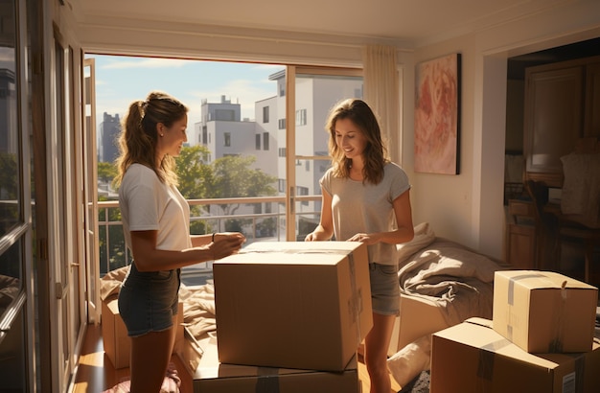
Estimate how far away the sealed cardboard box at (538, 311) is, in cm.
192.9
